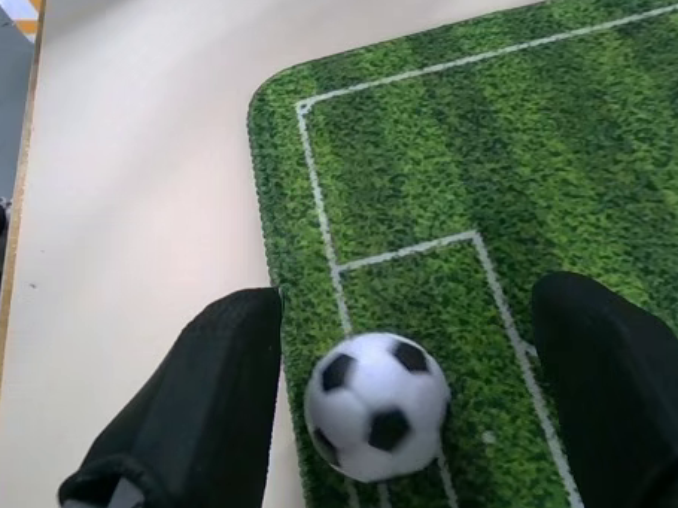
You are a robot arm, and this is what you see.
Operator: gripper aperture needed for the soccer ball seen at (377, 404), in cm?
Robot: Approx. 2.3 centimetres
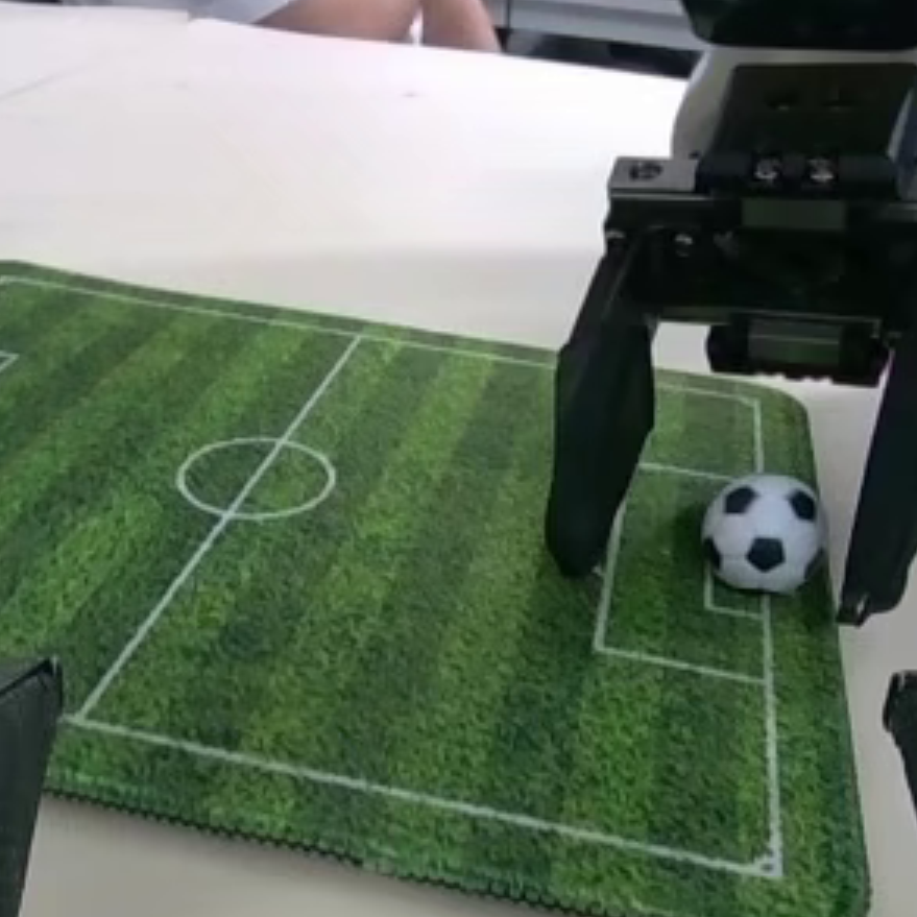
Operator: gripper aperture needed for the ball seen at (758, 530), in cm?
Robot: Approx. 2.3 centimetres
